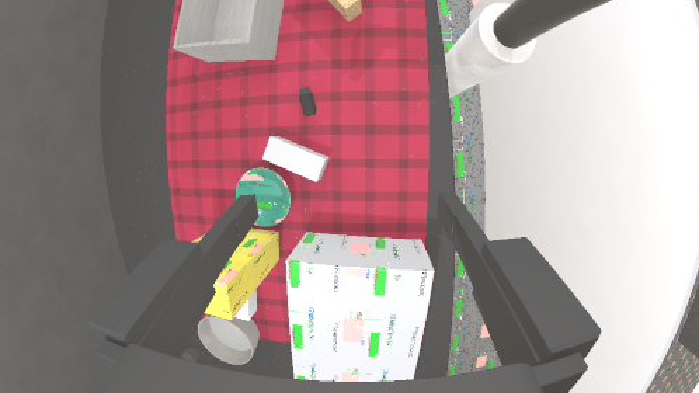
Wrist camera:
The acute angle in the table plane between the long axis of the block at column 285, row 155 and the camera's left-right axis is 22°.
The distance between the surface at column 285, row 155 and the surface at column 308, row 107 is 2.7 inches.
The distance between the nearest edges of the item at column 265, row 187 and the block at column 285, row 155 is 0.4 inches.
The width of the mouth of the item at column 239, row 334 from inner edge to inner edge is 3.9 inches.
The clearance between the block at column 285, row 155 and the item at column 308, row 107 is 1.5 inches.
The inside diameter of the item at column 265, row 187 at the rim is 3.0 inches.
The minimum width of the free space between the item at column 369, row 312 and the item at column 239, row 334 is 3.3 inches.
